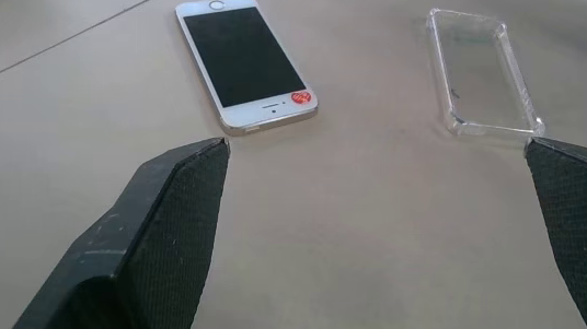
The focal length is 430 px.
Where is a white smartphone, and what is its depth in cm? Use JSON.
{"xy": [256, 87], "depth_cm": 25.0}
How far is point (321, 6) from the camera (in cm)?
32.6
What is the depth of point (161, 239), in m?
0.07
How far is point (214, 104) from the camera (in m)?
0.24
